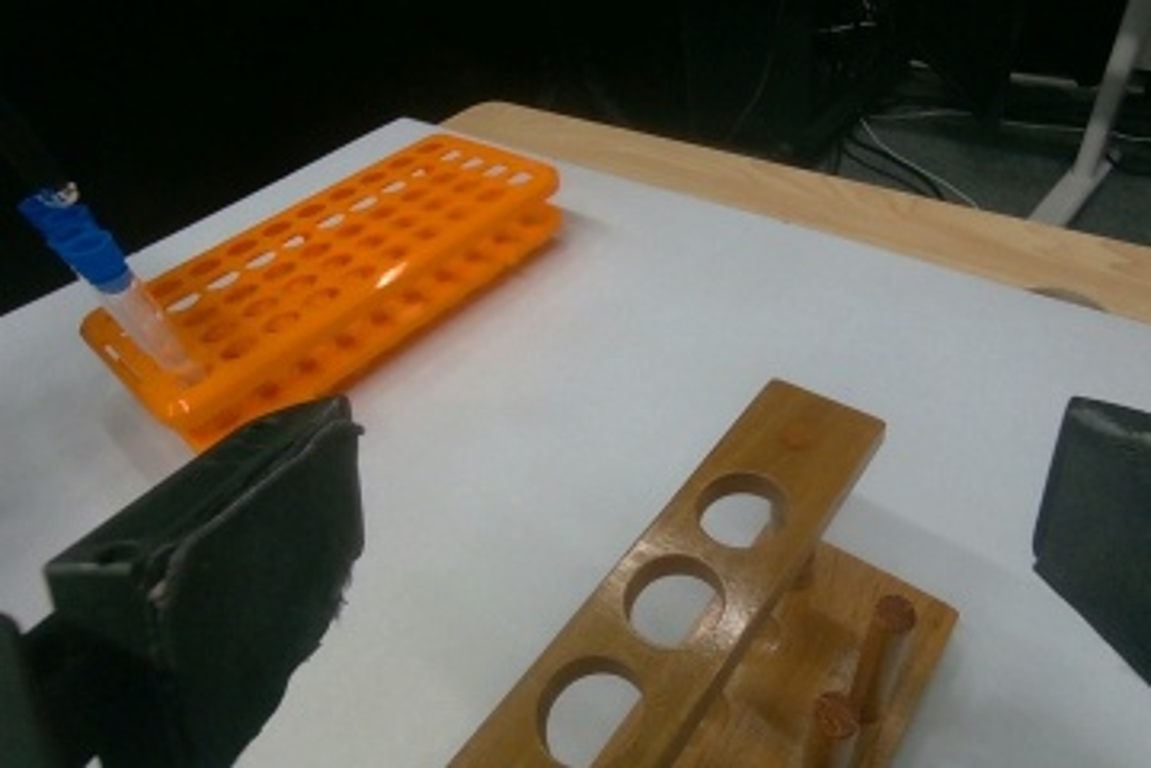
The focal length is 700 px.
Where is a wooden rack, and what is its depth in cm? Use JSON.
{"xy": [749, 481], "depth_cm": 18.2}
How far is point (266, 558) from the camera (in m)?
0.07
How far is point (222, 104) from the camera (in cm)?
102.9
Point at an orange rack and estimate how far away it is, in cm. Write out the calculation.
Pixel: (350, 241)
Opposite edges: (134, 392), (555, 170)
Apparent span = sqrt((555 - 134)^2 + (392 - 170)^2) = 476 px
Physical span: about 24.0 cm
Depth = focal length * physical span / apparent span = 700 * 24.0 / 476 = 35.3 cm
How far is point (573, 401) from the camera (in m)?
0.33
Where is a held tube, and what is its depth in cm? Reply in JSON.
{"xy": [100, 280], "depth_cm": 25.9}
